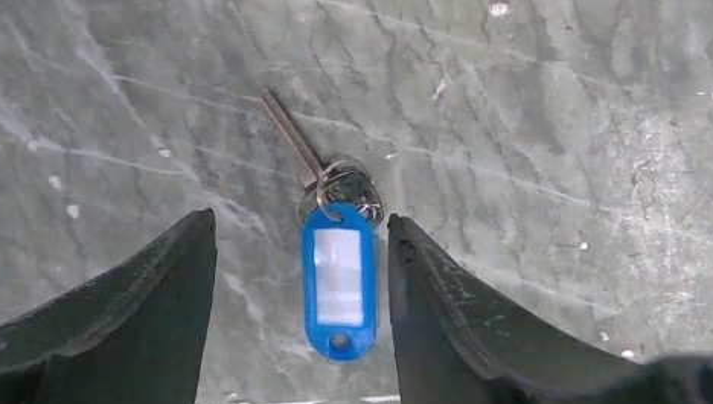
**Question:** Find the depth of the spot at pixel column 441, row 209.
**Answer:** 20.1 cm.

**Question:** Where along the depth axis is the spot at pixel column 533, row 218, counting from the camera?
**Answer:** 20.1 cm.

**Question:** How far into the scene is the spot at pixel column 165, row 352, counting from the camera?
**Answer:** 10.5 cm.

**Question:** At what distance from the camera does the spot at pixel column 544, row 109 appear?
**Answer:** 19.5 cm.

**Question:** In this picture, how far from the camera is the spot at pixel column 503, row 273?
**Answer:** 20.4 cm.

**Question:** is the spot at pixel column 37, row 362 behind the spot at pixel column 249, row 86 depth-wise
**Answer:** No.

